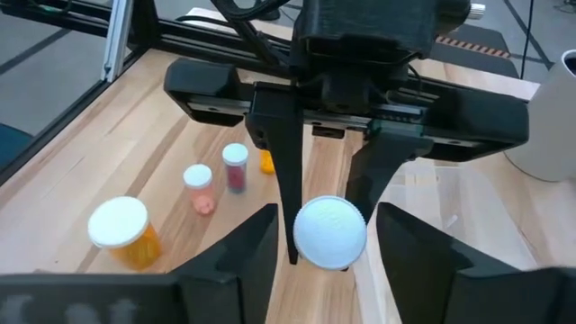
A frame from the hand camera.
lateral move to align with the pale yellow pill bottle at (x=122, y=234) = 6 in left.
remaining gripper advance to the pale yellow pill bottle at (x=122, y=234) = 4 in.
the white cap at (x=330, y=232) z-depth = 4 in.
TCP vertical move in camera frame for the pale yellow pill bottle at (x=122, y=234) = Down.
